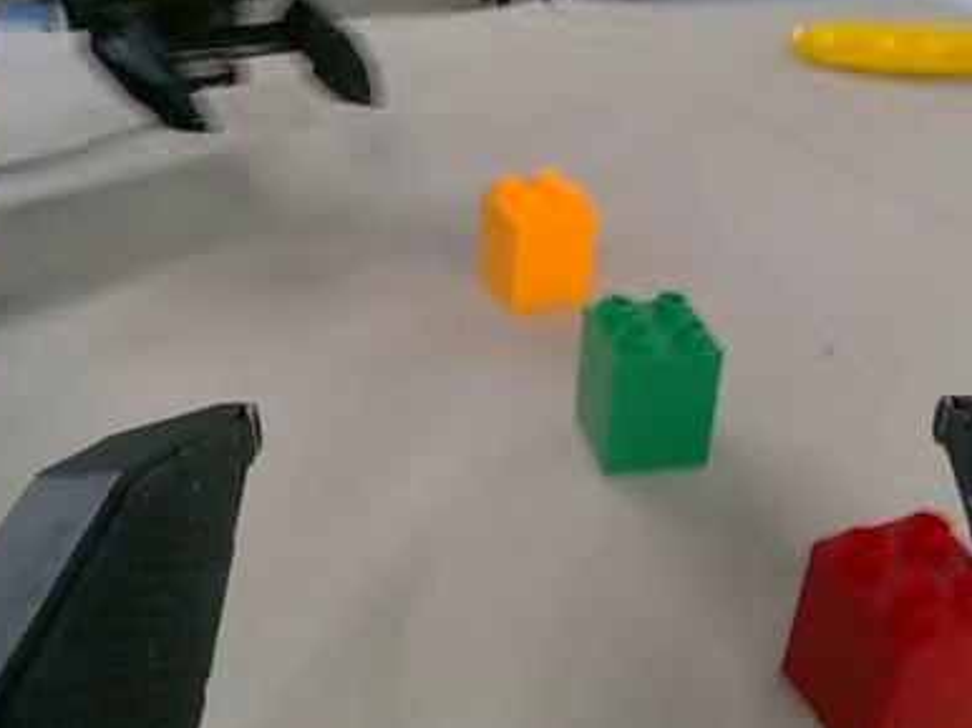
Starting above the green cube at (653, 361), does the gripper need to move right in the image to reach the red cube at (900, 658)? yes
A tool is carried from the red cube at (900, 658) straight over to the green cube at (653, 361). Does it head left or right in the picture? left
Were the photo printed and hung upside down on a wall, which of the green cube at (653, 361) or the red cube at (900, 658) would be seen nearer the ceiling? the red cube
